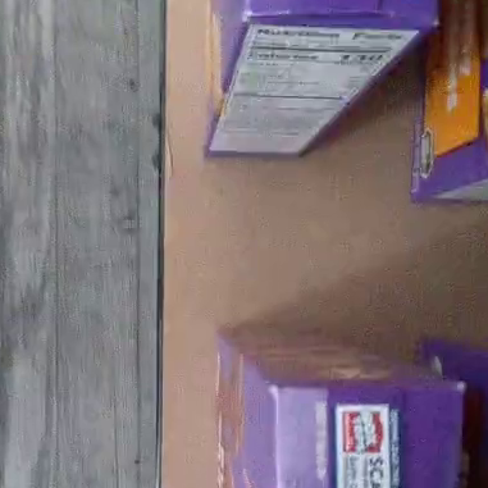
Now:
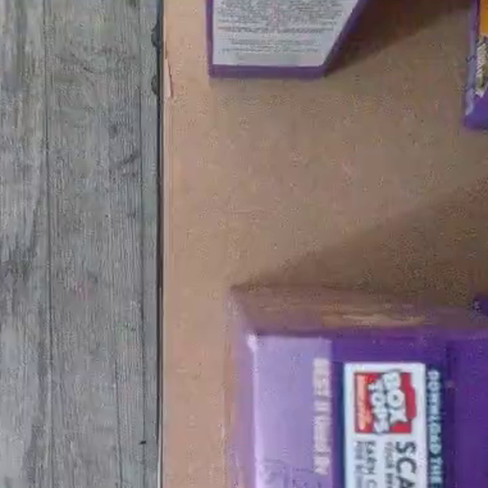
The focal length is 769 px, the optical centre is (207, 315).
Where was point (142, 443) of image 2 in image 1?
[137, 462]
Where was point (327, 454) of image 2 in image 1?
[324, 466]
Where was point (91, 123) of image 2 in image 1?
[96, 187]
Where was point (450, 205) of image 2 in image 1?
[400, 263]
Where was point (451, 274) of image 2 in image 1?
[402, 320]
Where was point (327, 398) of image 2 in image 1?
[324, 429]
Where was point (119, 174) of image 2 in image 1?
[120, 230]
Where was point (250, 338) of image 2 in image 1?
[272, 388]
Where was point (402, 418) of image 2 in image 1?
[374, 441]
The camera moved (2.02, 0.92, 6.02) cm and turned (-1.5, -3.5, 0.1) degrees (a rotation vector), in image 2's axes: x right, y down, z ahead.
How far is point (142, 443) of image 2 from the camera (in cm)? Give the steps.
Match in image 1: (137, 462)
Lens distortion: small
With the camera's turn undone = (137, 462) rotated by (1.5, 3.5, -0.1) degrees = (185, 441)
Shift in x = 185 - 142 = 43 px
Pixels from centre = 185 - 207 = -22 px
Depth = (focal length · move right - pixels from centre · move ahead) / shift = (769 · 2.02 - (-22) · 6.02) / 43 = (1553.38 - (-132.44)) / 43 = 1685.82 / 43 = 39.2 cm
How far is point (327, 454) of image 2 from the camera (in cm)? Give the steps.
Match in image 1: (324, 466)
Lens distortion: small
With the camera's turn undone = (324, 466) rotated by (1.5, 3.5, -0.1) degrees = (372, 447)
Shift in x = 372 - 327 = 45 px
Pixels from centre = 372 - 207 = 165 px
Depth = (focal length · move right - pixels from centre · move ahead) / shift = (769 · 2.02 - 165 · 6.02) / 45 = (1553.38 - 993.3) / 45 = 560.08 / 45 = 12.4 cm
